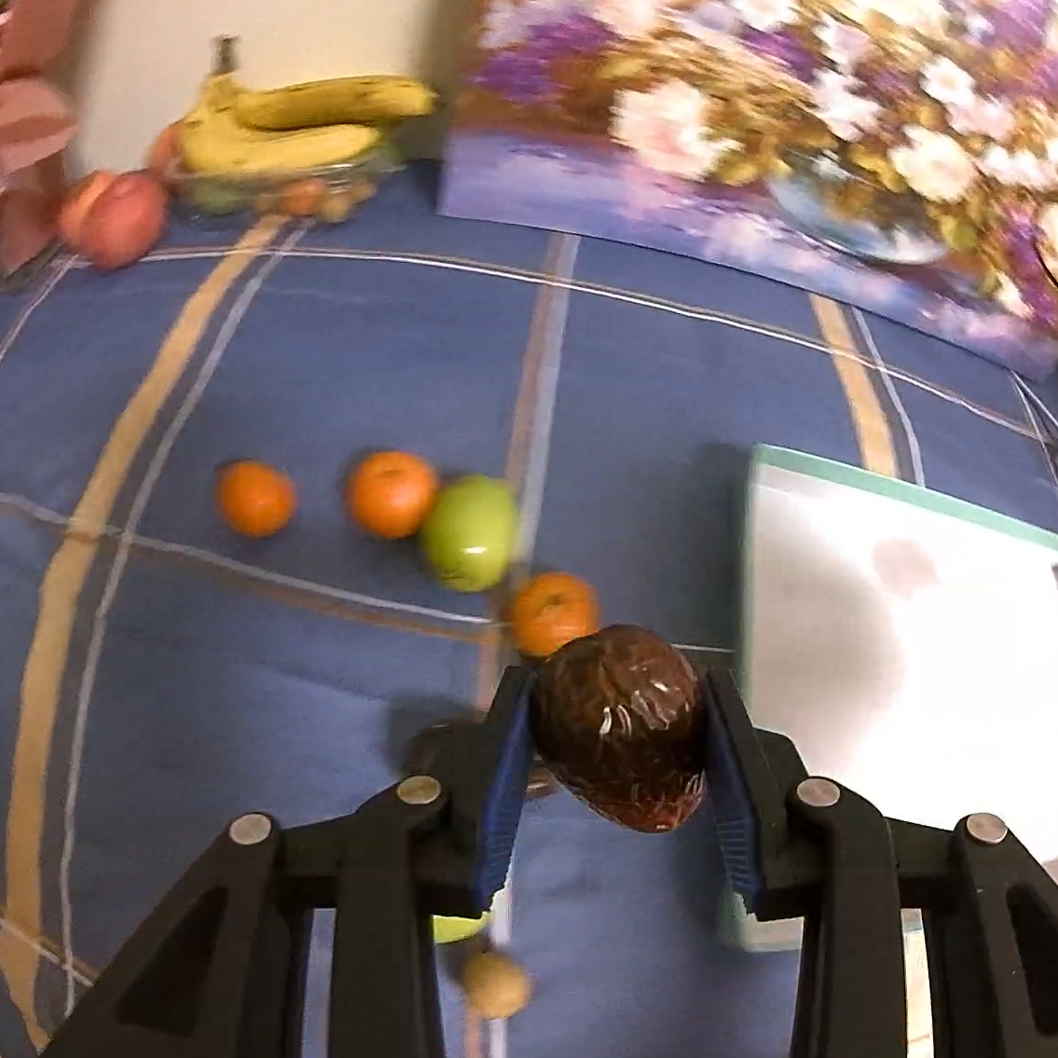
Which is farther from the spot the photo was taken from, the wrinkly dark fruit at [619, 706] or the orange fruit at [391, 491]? The orange fruit.
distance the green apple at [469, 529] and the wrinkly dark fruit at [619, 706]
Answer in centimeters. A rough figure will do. 14 centimeters.
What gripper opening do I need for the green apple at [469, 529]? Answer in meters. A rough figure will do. 0.04 meters.
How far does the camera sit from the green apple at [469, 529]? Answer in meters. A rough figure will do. 0.22 meters.
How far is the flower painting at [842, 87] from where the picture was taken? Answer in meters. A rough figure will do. 0.28 meters.
